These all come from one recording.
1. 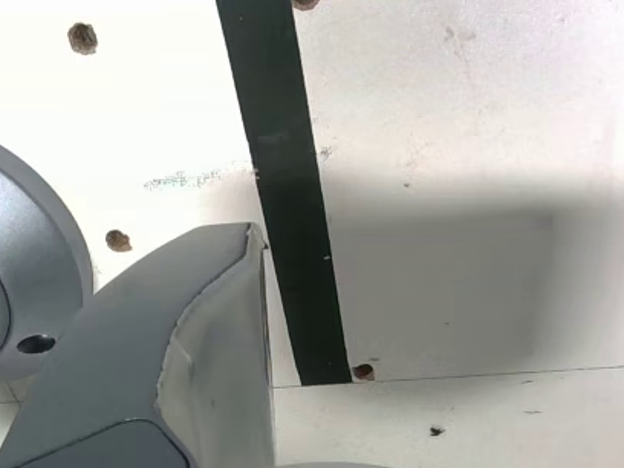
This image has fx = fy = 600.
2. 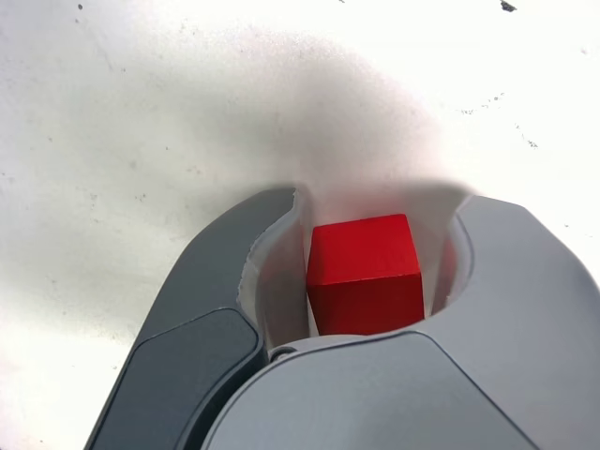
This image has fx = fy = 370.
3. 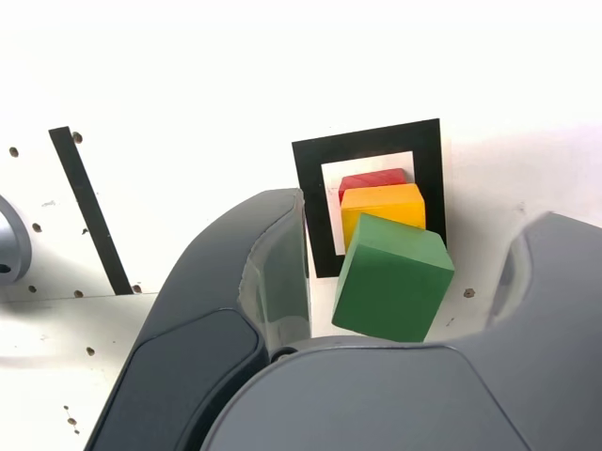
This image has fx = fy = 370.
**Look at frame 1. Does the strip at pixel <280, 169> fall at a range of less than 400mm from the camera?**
yes

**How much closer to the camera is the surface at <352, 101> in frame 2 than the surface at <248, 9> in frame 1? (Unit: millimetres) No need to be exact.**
35

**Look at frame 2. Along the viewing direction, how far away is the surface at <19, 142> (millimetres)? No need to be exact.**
153

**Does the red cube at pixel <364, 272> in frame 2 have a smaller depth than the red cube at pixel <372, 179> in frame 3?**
yes

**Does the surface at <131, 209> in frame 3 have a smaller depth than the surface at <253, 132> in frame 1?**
no

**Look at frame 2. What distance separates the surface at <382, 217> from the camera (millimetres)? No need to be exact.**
152

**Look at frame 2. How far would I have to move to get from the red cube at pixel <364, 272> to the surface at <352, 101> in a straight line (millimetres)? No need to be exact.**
61

